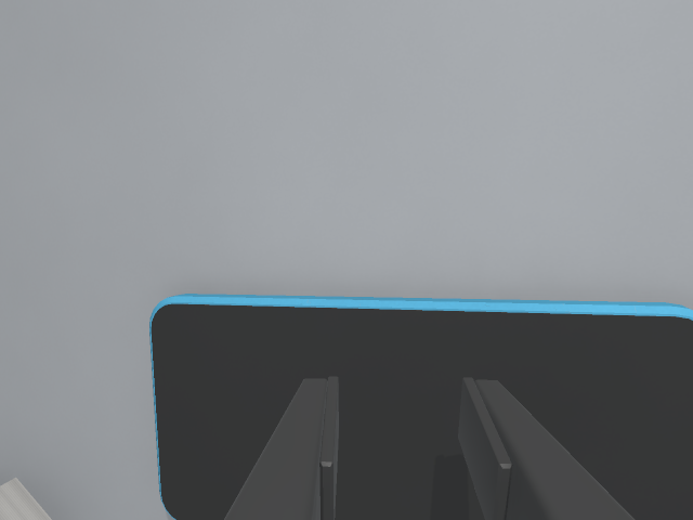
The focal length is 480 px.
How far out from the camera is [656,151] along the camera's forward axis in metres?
0.111

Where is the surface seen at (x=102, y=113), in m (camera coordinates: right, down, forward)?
(-0.077, -0.046, 0.152)

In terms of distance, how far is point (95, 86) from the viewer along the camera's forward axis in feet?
0.498

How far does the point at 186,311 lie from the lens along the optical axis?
0.140 meters

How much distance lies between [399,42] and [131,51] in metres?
0.083

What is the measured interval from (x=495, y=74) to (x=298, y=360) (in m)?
0.090

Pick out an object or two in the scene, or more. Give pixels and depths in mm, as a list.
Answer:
- phone (412, 394): 123 mm

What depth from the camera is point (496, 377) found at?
117 mm

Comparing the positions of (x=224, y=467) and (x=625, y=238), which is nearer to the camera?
(x=625, y=238)

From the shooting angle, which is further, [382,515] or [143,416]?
[143,416]

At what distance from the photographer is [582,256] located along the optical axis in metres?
0.117

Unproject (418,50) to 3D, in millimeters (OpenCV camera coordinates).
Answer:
(19, -54, 124)

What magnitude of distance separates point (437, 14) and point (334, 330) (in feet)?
0.280

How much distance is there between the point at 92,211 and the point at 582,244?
0.479 feet

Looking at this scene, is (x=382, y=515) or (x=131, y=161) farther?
(x=131, y=161)

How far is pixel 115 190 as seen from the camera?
0.503 ft

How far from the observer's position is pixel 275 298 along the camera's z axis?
5.26 inches

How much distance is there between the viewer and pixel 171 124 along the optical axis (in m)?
0.145
